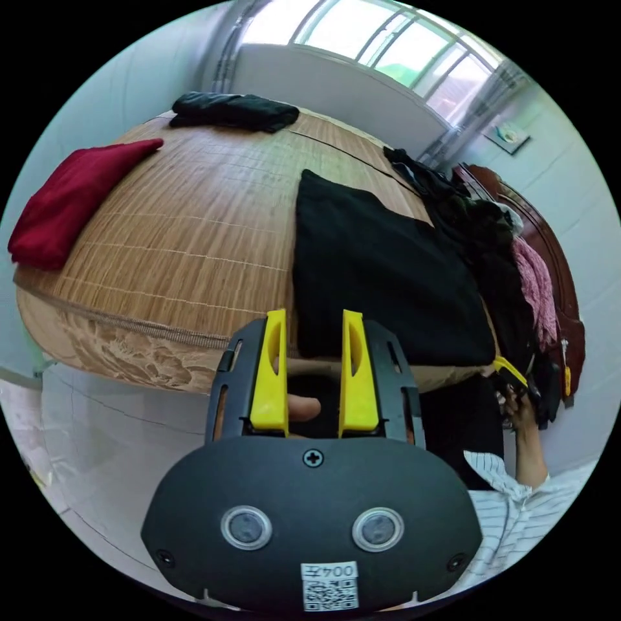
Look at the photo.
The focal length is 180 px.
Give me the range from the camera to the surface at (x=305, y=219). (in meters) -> 0.362 m
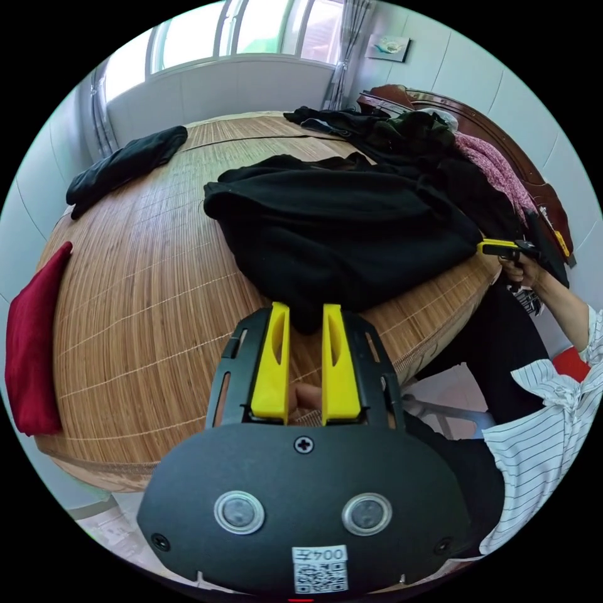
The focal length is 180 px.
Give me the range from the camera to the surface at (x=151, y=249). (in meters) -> 0.252 m
